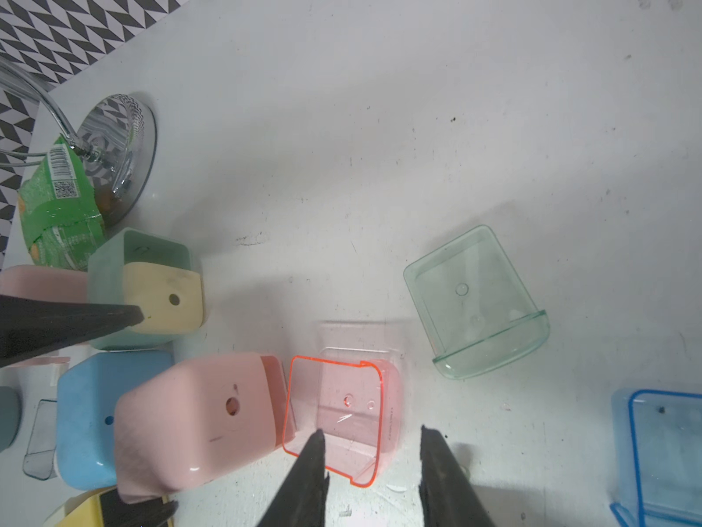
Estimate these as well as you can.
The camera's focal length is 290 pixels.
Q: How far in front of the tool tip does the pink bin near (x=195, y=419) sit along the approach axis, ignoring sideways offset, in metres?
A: 0.032 m
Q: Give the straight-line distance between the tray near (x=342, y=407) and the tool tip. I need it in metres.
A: 0.092 m
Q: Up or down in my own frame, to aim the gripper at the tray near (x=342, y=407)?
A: Down
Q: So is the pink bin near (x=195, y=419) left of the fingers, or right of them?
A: Left
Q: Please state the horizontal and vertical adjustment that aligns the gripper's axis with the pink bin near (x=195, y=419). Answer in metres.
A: Left 0.078 m, down 0.033 m
